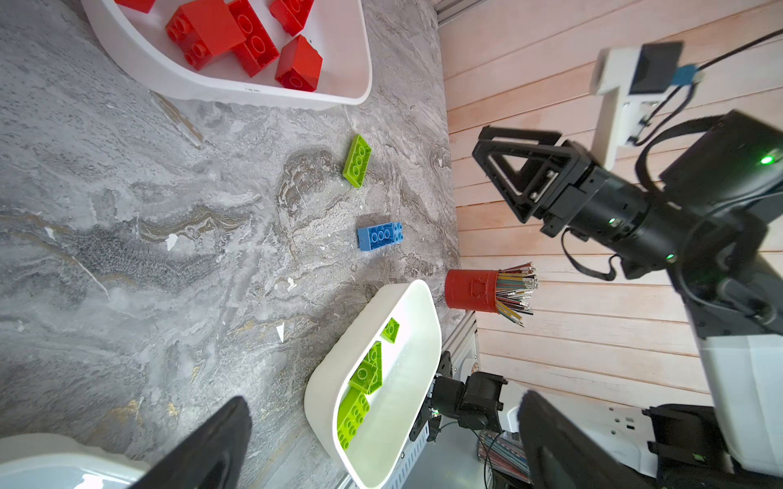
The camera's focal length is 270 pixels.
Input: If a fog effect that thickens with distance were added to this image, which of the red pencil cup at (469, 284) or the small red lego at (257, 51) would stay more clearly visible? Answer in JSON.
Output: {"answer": "the small red lego"}
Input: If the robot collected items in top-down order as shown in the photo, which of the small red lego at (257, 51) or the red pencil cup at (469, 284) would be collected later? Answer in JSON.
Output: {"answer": "the red pencil cup"}
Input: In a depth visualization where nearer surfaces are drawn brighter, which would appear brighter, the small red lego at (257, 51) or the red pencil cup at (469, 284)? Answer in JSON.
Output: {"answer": "the small red lego"}
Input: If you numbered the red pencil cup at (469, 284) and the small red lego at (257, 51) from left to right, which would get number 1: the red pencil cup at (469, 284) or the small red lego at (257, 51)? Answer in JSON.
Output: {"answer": "the small red lego"}
